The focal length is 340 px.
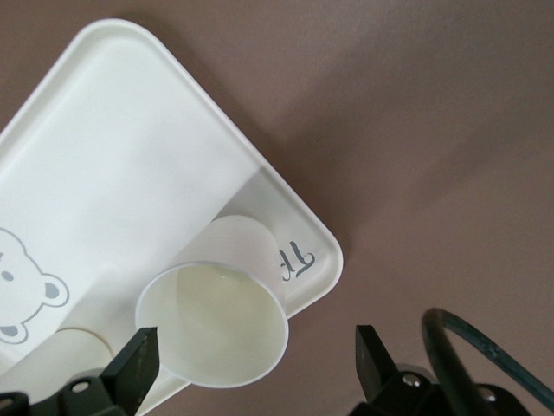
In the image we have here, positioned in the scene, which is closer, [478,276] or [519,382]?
[519,382]

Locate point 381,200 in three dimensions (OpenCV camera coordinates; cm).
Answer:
(6.9, -0.6, 22.5)

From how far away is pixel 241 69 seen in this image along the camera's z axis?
0.655 feet

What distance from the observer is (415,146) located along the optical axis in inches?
8.28

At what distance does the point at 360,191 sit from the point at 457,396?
5.92 inches

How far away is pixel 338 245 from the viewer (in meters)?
0.227

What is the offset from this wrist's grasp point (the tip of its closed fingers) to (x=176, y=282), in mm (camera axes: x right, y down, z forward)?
(-50, -16, 33)

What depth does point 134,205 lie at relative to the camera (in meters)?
0.232

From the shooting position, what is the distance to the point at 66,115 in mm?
210

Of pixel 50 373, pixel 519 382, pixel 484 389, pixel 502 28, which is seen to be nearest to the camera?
pixel 484 389

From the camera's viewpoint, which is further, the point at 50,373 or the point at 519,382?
the point at 50,373

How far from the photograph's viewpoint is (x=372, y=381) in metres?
0.121

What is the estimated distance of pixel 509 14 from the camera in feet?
0.598

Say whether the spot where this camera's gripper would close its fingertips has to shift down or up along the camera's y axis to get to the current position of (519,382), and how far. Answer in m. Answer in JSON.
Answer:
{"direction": "down", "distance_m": 0.047}

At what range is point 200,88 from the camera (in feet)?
0.639

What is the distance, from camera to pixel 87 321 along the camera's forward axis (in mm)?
272

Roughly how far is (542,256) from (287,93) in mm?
210

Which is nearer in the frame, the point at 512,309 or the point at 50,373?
the point at 50,373

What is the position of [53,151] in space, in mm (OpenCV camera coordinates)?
(-150, -39, 220)

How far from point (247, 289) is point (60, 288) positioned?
15.4 cm

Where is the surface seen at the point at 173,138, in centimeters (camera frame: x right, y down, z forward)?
(-6.7, -4.5, 21.3)

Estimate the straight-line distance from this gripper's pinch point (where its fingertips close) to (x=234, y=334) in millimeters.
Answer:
37

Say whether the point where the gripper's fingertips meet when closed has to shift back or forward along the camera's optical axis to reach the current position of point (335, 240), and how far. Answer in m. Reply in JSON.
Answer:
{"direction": "forward", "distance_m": 0.063}

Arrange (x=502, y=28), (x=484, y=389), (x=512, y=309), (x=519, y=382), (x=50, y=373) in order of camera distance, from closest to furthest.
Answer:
(x=484, y=389)
(x=502, y=28)
(x=519, y=382)
(x=50, y=373)
(x=512, y=309)

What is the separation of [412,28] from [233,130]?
0.118m

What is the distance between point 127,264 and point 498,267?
0.271 meters

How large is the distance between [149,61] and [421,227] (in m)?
0.204
